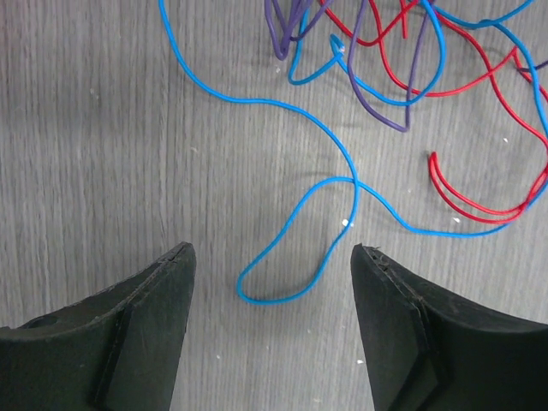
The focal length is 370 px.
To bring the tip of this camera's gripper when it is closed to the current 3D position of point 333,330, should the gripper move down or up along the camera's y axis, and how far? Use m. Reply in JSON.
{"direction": "down", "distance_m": 0.049}

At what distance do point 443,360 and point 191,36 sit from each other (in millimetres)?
157

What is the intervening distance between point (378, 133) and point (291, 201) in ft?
0.182

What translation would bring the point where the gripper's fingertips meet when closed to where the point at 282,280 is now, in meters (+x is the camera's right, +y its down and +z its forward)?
(0.003, 0.020, 0.041)

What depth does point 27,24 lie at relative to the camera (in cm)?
15.5

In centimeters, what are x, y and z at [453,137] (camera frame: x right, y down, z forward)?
(9.4, -3.5, 18.9)

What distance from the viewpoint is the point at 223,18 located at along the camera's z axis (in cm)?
16.5

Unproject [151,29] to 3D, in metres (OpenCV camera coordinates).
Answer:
(-0.053, -0.076, 0.162)

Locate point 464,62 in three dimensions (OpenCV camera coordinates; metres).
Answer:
(0.096, -0.072, 0.182)

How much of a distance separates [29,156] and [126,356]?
0.125 metres

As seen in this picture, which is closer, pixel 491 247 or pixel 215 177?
pixel 215 177

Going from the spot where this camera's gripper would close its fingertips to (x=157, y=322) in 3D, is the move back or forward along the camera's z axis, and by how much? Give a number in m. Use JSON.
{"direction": "back", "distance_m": 0.048}

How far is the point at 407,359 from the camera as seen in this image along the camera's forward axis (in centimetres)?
8.8

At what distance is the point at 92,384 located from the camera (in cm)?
6.6

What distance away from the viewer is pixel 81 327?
0.068m

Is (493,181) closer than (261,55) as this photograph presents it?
No

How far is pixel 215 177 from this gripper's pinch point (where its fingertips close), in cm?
5.1

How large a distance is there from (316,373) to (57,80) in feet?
0.629

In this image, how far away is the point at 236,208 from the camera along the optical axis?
18.1 centimetres

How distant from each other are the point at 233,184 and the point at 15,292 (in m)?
0.113

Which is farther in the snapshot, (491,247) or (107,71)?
(491,247)

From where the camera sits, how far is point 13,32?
0.155 m

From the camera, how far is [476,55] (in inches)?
7.19

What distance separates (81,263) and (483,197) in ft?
0.682

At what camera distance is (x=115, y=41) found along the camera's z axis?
0.527ft
